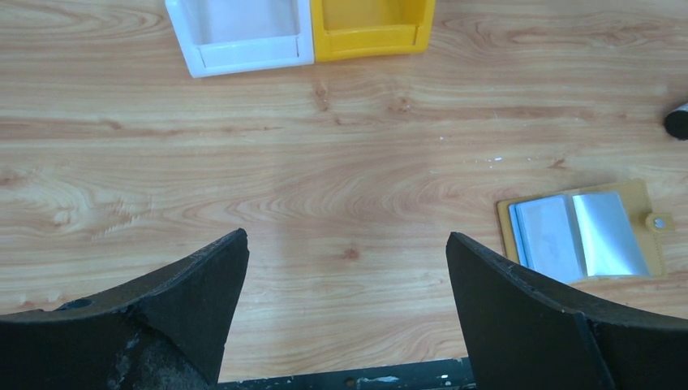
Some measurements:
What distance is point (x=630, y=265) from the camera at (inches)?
The camera is 14.1in from point (x=630, y=265).

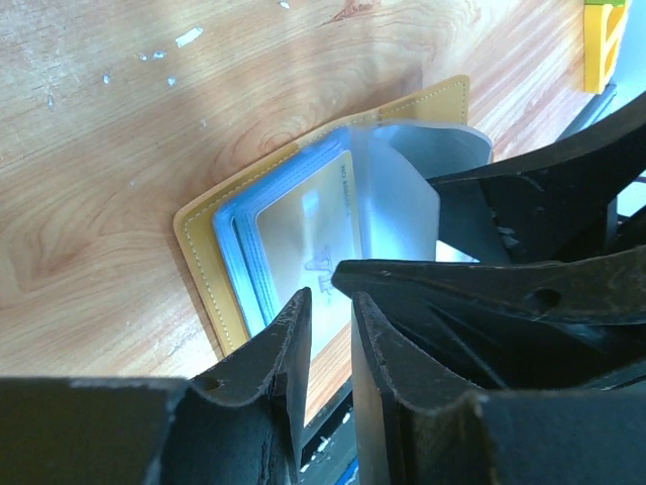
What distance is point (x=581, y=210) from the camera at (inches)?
The camera is 6.4in from point (x=581, y=210).

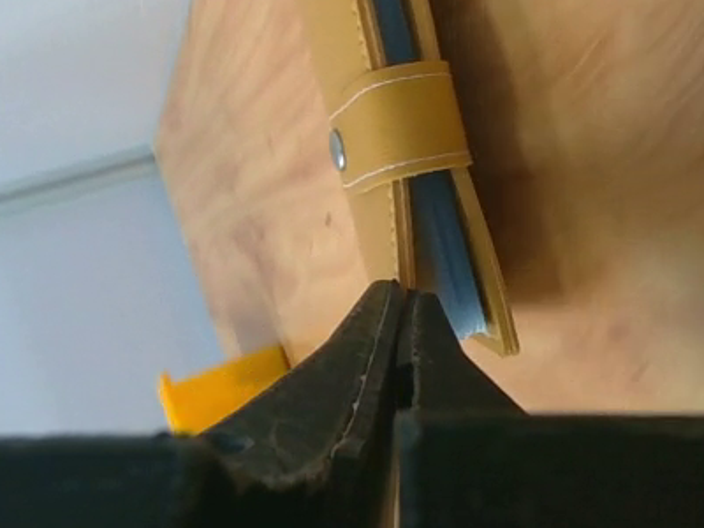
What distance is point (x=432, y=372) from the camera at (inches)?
The camera is 3.9in from point (x=432, y=372).

